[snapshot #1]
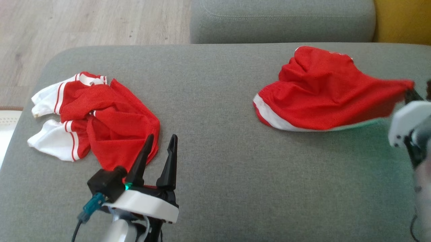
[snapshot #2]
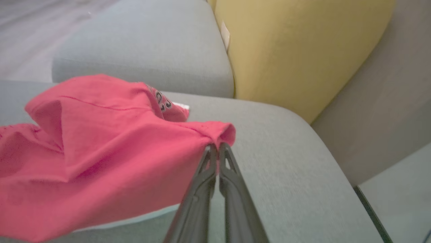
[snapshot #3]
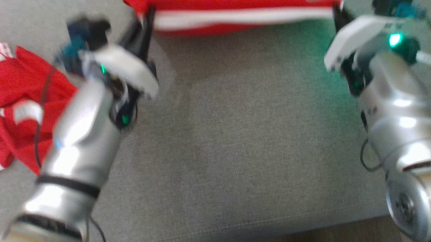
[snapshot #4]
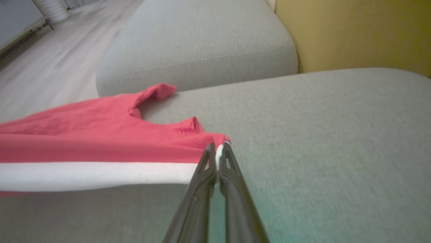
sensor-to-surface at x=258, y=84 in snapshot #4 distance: 0.270 m
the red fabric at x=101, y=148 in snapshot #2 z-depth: 0.121 m
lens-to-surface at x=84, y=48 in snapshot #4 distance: 1.466 m
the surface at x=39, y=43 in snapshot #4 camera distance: 1.824 m
